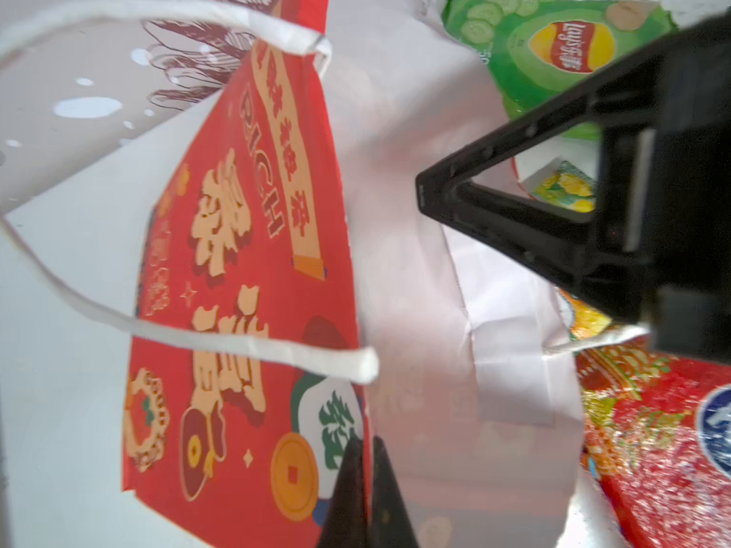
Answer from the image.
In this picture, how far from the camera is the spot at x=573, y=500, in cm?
Close to 26 centimeters.
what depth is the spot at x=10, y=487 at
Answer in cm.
Its depth is about 34 centimeters.
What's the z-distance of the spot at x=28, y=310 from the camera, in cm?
The depth is 38 centimeters.
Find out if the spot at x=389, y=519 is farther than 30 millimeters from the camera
yes
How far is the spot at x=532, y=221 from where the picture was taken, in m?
Close to 0.12 meters.
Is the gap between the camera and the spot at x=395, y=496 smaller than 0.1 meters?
yes
